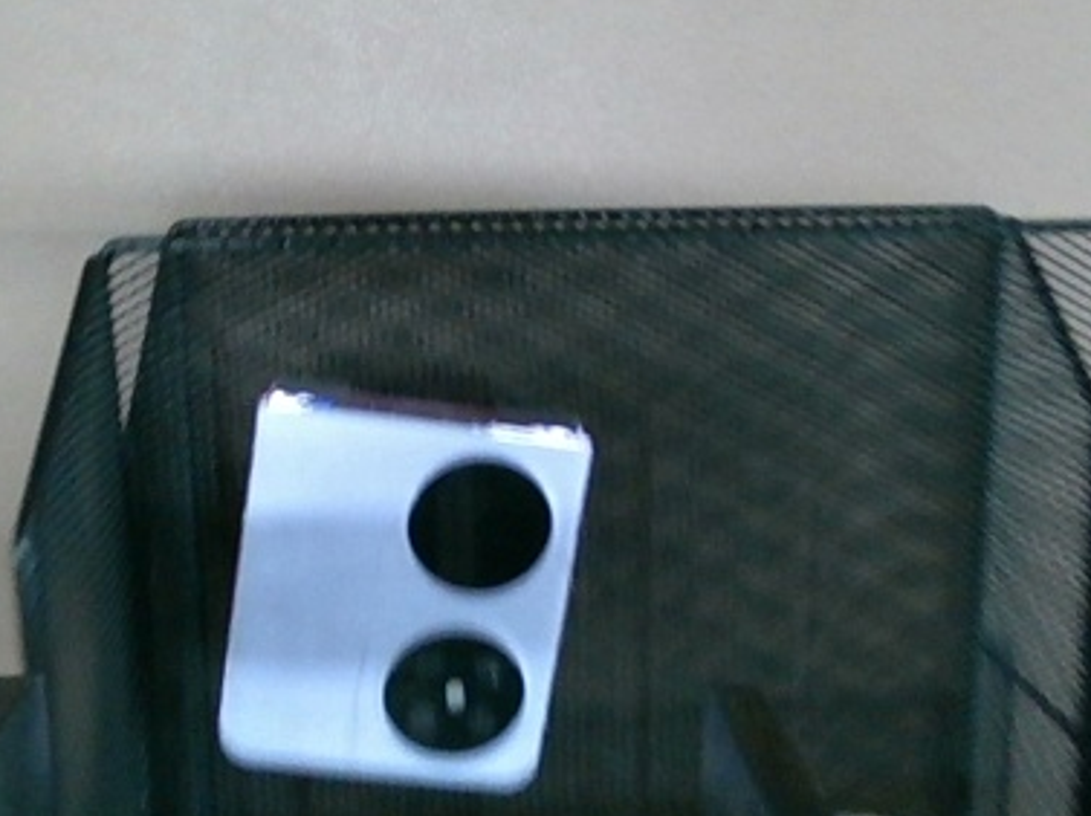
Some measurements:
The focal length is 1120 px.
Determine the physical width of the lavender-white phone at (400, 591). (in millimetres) It's about 74 millimetres across.
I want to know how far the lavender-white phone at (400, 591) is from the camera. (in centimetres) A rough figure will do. Roughly 25 centimetres.
